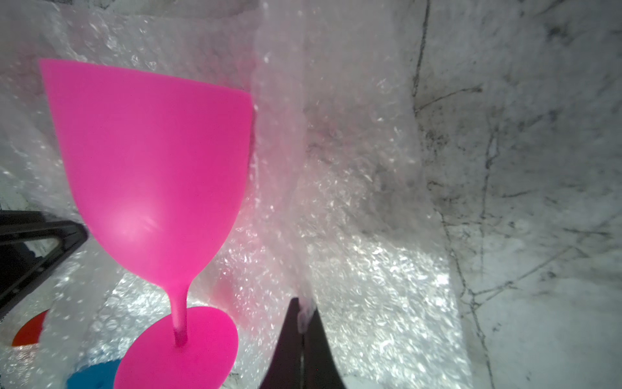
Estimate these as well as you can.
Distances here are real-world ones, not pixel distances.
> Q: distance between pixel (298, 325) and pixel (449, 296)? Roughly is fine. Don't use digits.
nine centimetres
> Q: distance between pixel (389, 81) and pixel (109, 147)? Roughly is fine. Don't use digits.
twelve centimetres
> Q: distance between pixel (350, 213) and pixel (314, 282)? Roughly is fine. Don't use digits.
five centimetres
